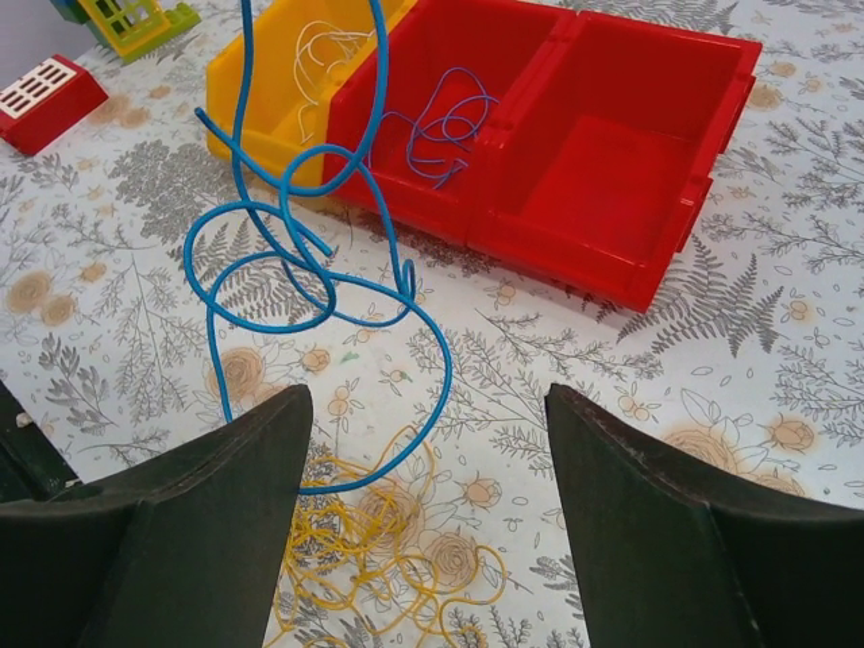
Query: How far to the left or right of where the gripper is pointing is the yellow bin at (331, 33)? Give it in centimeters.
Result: 9.1cm to the left.
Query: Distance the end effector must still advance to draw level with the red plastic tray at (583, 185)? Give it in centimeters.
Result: 25.0cm.
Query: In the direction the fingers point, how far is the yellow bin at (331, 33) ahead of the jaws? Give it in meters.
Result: 0.422m.
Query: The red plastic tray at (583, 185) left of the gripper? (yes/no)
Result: No.
